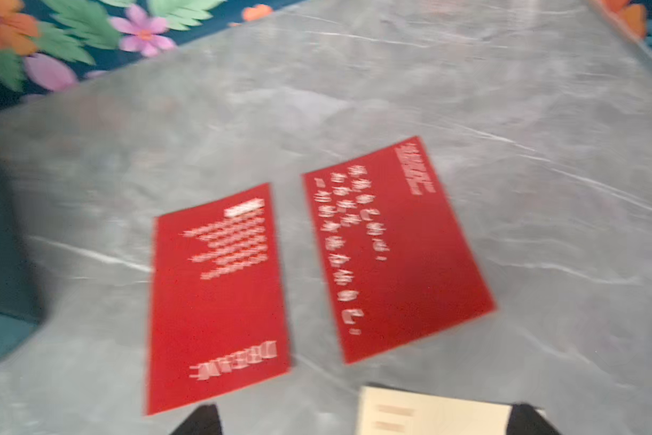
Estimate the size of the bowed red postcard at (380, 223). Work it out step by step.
True span ≈ 13.9 cm
Edges: (357, 158), (421, 336)
Span in pixels = √((421 - 357)² + (336 - 158)²) = 189 px
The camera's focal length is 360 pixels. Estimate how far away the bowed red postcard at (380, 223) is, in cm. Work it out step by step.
Depth = focal length × true span / span in pixels = 360 × 13.9 / 189 = 26.5 cm
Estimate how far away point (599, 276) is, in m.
0.222
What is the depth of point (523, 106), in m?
0.289
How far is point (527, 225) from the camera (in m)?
0.245
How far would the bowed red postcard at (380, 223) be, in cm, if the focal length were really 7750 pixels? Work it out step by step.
Depth = focal length × true span / span in pixels = 7750 × 13.9 / 189 = 570.0 cm
